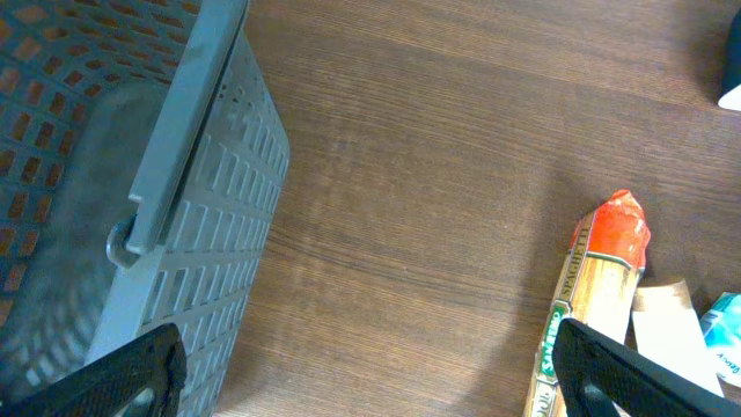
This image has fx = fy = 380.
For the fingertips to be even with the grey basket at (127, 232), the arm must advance 2.2 inches.
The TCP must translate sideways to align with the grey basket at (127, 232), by 3.7 inches to the left.
